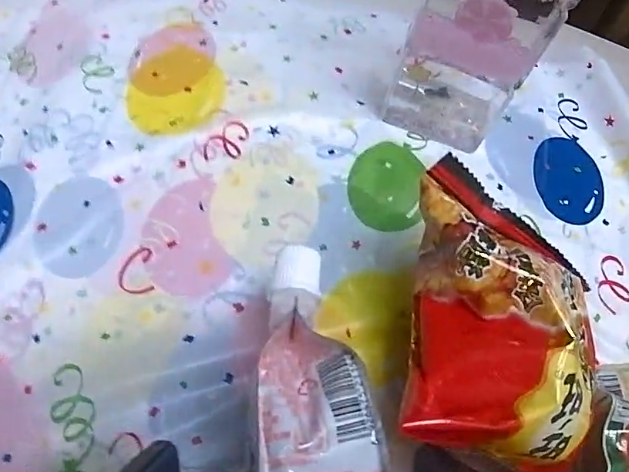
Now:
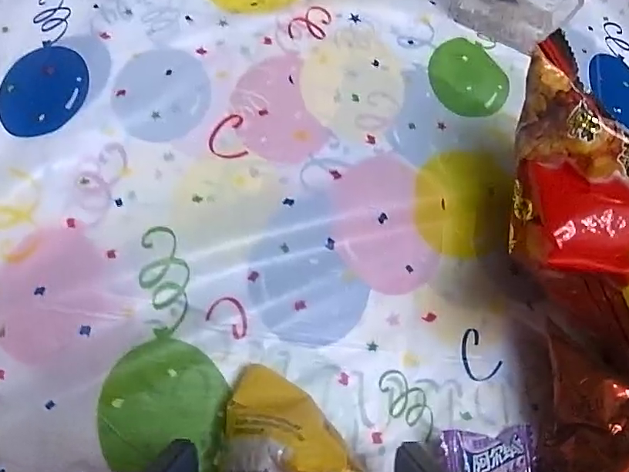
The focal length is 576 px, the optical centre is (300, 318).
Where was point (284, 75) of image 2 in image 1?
[194, 201]
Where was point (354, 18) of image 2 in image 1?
[273, 131]
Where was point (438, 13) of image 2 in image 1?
[365, 115]
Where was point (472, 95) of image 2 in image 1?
[393, 206]
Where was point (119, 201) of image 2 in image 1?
[37, 338]
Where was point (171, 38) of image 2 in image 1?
[90, 166]
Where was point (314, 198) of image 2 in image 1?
[214, 334]
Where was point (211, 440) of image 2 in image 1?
out of view
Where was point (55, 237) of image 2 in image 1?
out of view
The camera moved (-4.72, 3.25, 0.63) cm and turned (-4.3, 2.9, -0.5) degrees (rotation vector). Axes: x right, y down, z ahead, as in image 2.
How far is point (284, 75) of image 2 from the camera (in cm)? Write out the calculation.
Same point in image 1: (194, 201)
Lens distortion: too large to triangulate
Estimated depth ≈ 21.6 cm
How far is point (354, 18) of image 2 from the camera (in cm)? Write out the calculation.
Same point in image 1: (273, 131)
Lens distortion: too large to triangulate
Estimated depth ≈ 23.1 cm
